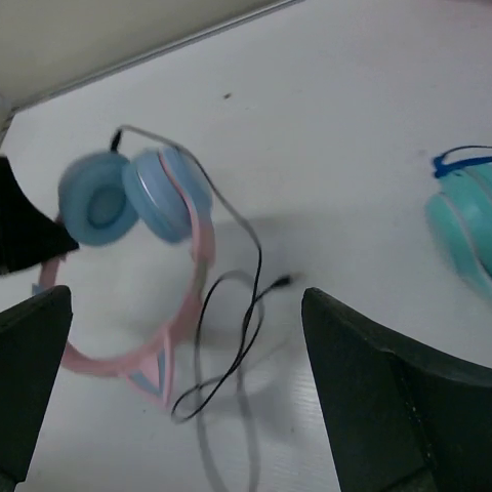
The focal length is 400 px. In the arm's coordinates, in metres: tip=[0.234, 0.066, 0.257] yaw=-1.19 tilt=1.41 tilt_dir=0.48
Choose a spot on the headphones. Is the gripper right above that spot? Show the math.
Headphones: at (473, 215)
Going straight down, the gripper lands at: (347, 391)
Error right in the image ≈ 0.117 m
Error up in the image ≈ 0.093 m
Image right, in the arm's axes = (cos(yaw), sin(yaw)) = (cos(-1.19), sin(-1.19)) = (0.372, -0.928)
Image up, in the arm's axes = (-sin(yaw), cos(yaw)) = (0.928, 0.372)
Move = error right × image right + error up × image up = 0.117 × (0.372, -0.928) + 0.093 × (0.928, 0.372) = (0.130, -0.074) m
Target = tip + move = (0.234, 0.066) + (0.130, -0.074) = (0.364, -0.008) m
Length of the move = √(0.130² + (-0.074)²) = 0.150 m
Lined up (within 0.02 m)? 0.150 ≥ 0.02, so no
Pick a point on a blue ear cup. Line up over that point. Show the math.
Blue ear cup: at (96, 210)
Going straight down, the gripper lands at: (347, 391)
Error right in the image ≈ -0.157 m
Error up in the image ≈ 0.143 m
Image right, in the arm's axes = (cos(yaw), sin(yaw)) = (cos(-1.19), sin(-1.19)) = (0.372, -0.928)
Image up, in the arm's axes = (-sin(yaw), cos(yaw)) = (0.928, 0.372)
Move = error right × image right + error up × image up = -0.157 × (0.372, -0.928) + 0.143 × (0.928, 0.372) = (0.074, 0.199) m
Target = tip + move = (0.234, 0.066) + (0.074, 0.199) = (0.308, 0.265) m
Length of the move = √(0.074² + 0.199²) = 0.212 m
Lined up already (within 0.02 m)? 0.212 ≥ 0.02, so no
